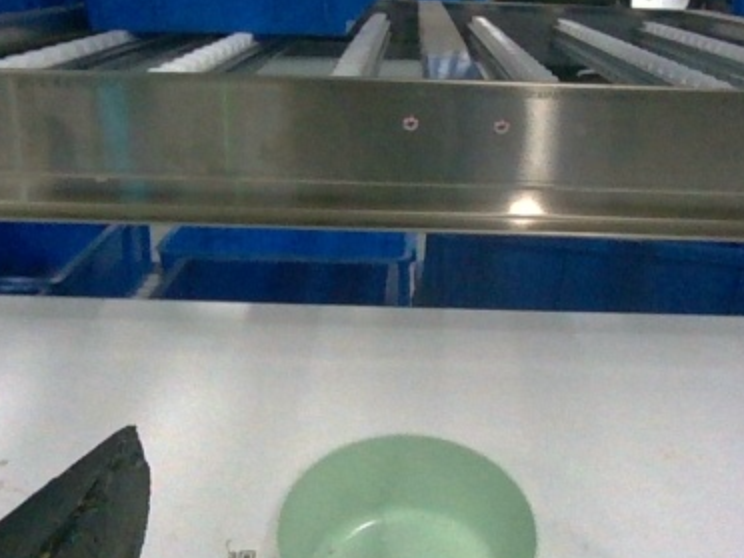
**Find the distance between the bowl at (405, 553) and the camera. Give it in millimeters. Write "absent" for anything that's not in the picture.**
Approximately 401 mm

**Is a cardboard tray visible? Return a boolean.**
False

